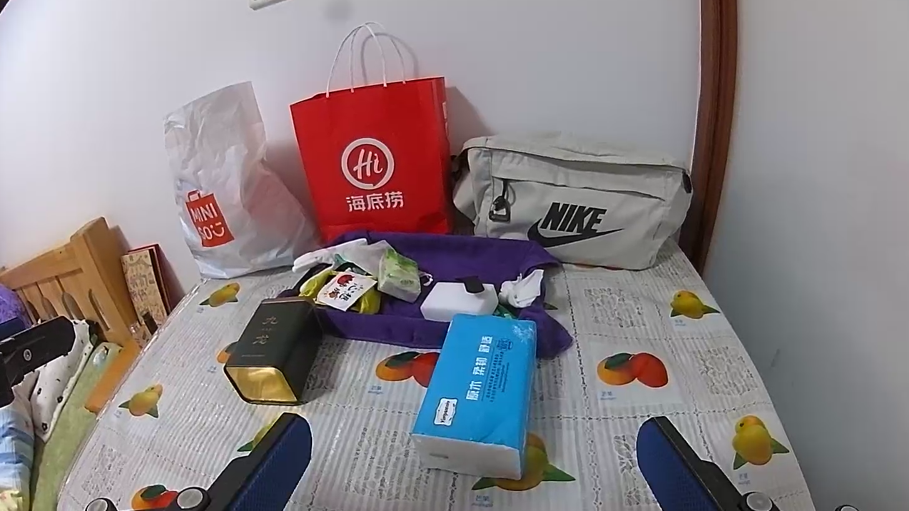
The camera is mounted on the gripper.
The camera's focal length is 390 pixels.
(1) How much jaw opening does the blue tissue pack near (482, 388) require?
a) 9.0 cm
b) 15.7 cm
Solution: a
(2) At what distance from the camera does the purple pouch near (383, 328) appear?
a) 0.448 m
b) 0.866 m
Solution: a
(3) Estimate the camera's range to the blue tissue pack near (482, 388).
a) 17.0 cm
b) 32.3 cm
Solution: b
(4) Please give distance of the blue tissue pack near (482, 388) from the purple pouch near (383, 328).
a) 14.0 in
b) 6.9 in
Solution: b
